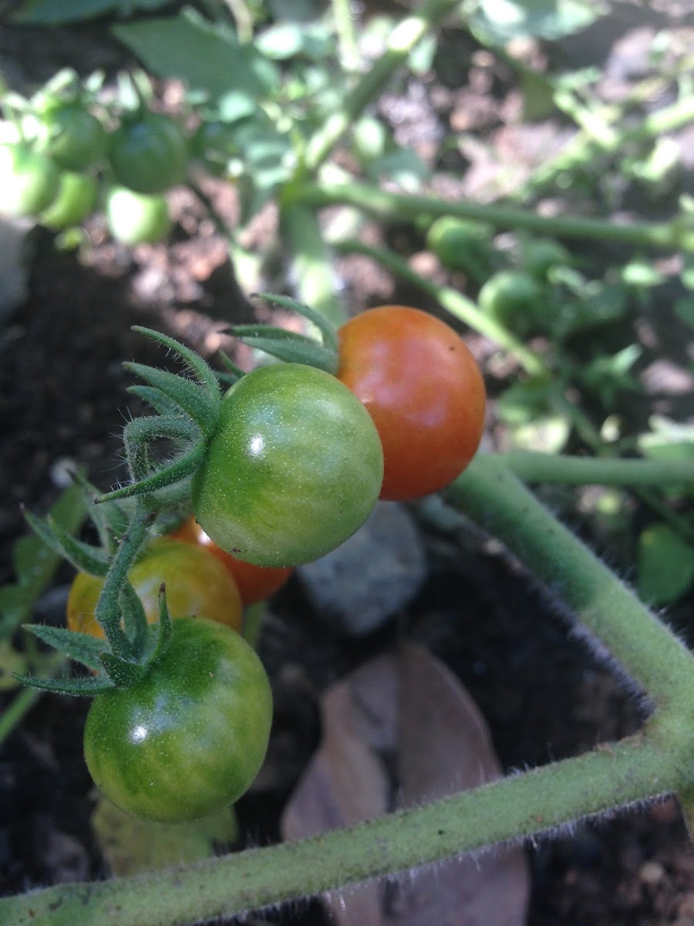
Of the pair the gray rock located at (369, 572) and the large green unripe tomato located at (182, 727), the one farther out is the gray rock.
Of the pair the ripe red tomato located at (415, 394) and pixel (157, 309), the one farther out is pixel (157, 309).
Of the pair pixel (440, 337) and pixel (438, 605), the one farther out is pixel (438, 605).
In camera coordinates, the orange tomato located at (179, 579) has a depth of 16.8 centimeters.
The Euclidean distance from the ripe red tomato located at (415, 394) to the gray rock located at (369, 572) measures 9.3 centimeters.
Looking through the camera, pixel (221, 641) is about 15.8 centimeters away.
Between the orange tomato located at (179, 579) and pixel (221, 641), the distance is 1.3 centimeters.
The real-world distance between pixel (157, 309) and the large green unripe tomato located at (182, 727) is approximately 17.6 centimeters.
